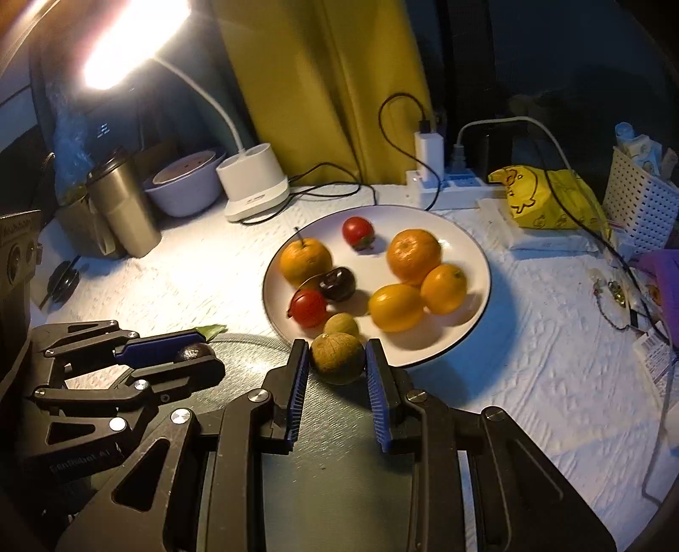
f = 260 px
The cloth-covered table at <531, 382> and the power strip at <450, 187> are twenty-three centimetres apart.
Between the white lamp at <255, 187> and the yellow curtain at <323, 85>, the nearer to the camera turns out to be the yellow curtain.
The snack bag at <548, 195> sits eighteen centimetres from the camera.
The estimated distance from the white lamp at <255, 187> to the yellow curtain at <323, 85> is eighteen centimetres.
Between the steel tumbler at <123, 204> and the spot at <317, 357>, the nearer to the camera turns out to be the spot at <317, 357>.
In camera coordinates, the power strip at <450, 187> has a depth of twenty-eight centimetres.
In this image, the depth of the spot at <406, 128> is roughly twenty-eight centimetres.
